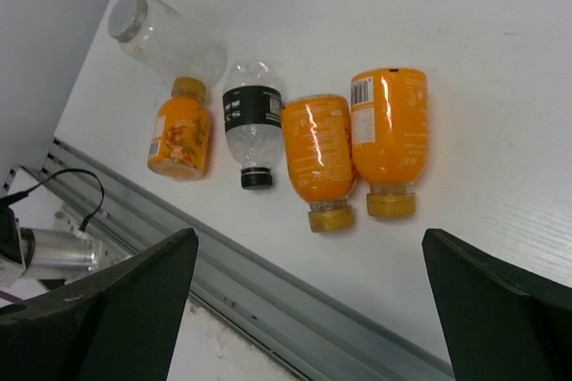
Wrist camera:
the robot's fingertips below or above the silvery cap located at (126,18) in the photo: Below
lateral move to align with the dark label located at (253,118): Left by 6 cm
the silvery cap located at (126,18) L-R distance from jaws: Left by 20 cm
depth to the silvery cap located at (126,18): 40 cm
